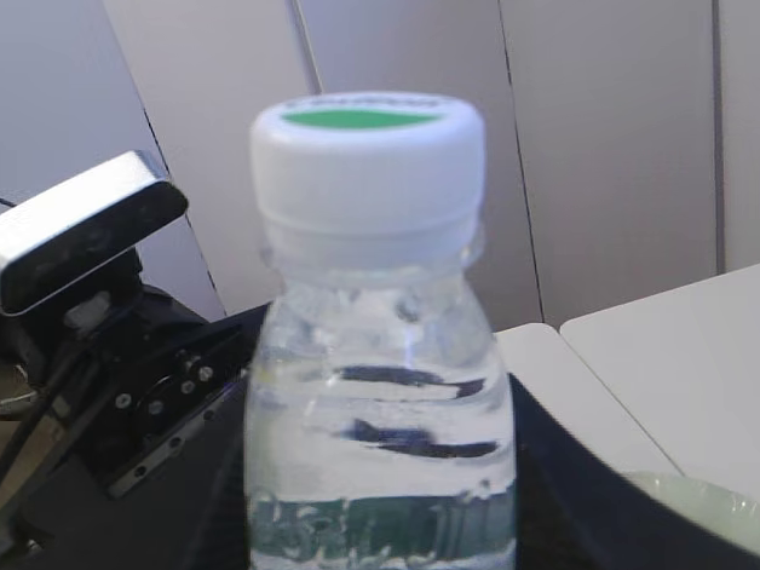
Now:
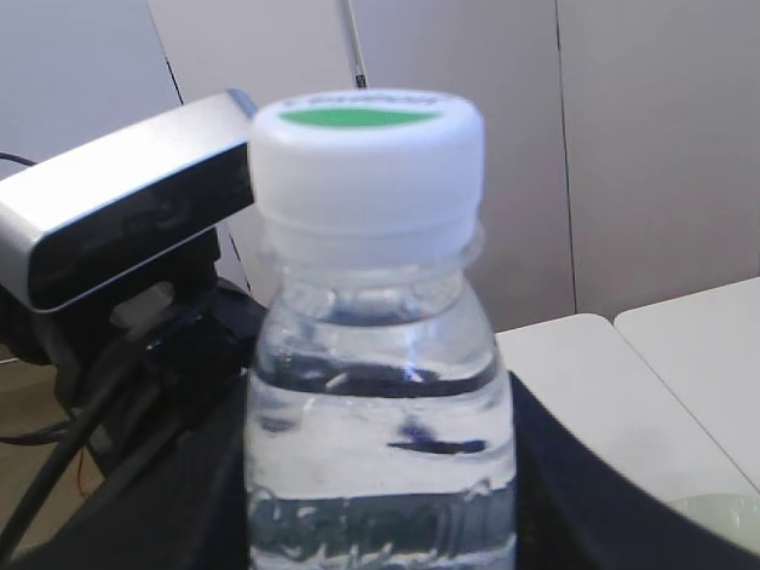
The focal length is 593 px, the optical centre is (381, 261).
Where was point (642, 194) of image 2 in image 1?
[596, 211]
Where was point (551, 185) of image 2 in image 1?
[511, 205]
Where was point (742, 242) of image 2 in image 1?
[694, 255]
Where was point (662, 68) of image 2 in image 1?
[607, 93]
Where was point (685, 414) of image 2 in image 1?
[619, 409]
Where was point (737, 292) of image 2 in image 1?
[675, 298]
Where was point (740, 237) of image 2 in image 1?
[691, 251]
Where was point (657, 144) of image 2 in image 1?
[607, 164]
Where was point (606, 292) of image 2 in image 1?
[570, 306]
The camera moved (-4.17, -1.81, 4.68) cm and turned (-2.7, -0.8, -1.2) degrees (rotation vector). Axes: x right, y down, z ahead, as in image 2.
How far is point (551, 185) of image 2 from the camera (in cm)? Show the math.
In image 1: (511, 205)
Lens distortion: small
Corrected for the turn = (511, 205) rotated by (2.7, 0.8, 1.2) degrees = (522, 179)
Parallax in x = 522 − 551 = -29 px
Pixels from centre = 522 − 381 = 141 px
Depth = (focal length × move right − pixels from centre × move ahead) / parallax = (593 × (-4.17) − 141 × 4.68) / (-29) = (-2472.81 − 659.88) / (-29) = -3132.69 / (-29) = 108.0 cm
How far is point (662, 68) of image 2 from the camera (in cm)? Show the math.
In image 1: (607, 93)
Lens distortion: small
Corrected for the turn = (607, 93) rotated by (2.7, 0.8, 1.2) degrees = (624, 66)
Parallax in x = 624 − 662 = -38 px
Pixels from centre = 624 − 381 = 243 px
Depth = (focal length × move right − pixels from centre × move ahead) / parallax = (593 × (-4.17) − 243 × 4.68) / (-38) = (-2472.81 − 1137.24) / (-38) = -3610.05 / (-38) = 95.0 cm
